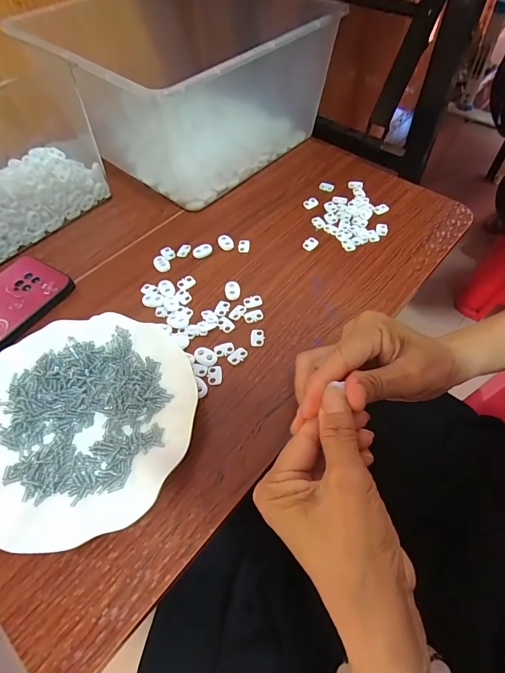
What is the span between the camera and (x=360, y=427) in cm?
21.7

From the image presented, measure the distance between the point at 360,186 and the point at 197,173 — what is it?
0.212 meters

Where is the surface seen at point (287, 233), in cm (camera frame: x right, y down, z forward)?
(4.3, -12.3, 41.8)

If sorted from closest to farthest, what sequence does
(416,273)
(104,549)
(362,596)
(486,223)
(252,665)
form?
(362,596), (104,549), (252,665), (416,273), (486,223)

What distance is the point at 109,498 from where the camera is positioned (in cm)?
25.2

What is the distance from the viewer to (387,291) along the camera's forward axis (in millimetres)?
360

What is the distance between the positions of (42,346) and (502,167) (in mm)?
1625

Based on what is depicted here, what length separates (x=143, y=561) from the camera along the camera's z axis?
0.242 m

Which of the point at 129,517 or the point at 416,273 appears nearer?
the point at 129,517

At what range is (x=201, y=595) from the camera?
322 mm

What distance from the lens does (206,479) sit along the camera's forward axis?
26.8 cm

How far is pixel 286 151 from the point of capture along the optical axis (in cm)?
50.8

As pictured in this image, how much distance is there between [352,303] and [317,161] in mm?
254

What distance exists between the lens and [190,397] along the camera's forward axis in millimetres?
288

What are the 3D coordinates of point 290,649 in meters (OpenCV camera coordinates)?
(0.033, 0.268, 0.290)

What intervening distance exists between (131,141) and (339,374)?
1.477 feet

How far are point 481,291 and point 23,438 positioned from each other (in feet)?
3.403

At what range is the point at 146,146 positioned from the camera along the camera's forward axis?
0.475 m

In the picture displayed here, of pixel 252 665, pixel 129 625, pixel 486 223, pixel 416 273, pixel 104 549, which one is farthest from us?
pixel 486 223

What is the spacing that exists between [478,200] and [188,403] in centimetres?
146.9

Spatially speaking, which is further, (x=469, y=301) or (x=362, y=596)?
(x=469, y=301)

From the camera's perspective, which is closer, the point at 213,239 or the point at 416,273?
the point at 416,273

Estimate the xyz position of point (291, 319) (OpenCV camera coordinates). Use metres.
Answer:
(0.040, -0.018, 0.348)
